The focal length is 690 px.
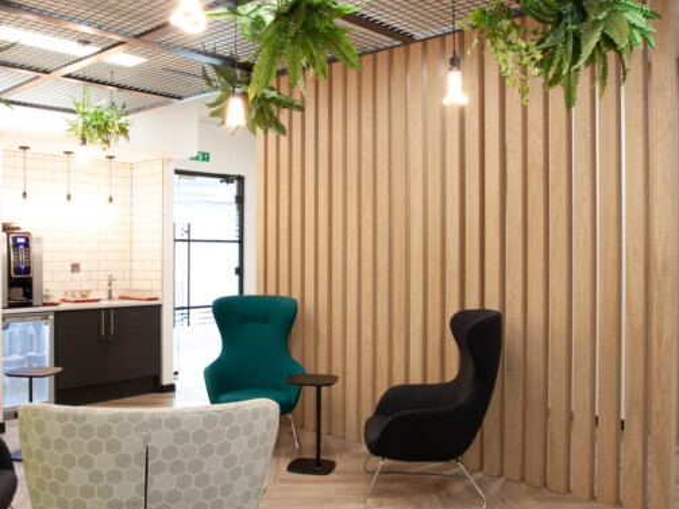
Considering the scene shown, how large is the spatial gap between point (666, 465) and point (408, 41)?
129 inches

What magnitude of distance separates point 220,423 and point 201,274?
8.52 metres

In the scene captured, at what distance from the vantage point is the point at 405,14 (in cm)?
480

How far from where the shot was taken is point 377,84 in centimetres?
563

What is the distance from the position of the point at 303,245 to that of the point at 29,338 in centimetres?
330

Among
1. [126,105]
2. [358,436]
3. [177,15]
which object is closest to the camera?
[177,15]

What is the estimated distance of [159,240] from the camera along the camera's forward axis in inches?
325

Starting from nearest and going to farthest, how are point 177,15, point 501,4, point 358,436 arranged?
point 177,15 → point 501,4 → point 358,436

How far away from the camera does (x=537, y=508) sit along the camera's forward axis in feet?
14.5

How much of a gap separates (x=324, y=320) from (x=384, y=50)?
230 cm

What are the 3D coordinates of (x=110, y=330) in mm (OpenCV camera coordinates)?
(-2570, 843, 7537)

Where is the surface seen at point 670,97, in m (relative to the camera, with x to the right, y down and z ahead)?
(1.96, -0.93, 4.27)

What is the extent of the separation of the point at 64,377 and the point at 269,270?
2611mm

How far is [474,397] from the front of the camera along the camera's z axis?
4.43 metres

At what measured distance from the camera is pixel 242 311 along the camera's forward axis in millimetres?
5918

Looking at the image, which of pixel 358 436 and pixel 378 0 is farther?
pixel 358 436

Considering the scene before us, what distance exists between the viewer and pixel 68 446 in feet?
6.16

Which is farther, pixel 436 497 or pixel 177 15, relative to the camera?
pixel 436 497

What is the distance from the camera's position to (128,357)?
774 centimetres

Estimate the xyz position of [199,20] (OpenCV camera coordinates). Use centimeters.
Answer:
(-53, -87, 254)

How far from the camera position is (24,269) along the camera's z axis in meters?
7.03

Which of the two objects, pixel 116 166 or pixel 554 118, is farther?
pixel 116 166

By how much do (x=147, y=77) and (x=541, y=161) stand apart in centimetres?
370
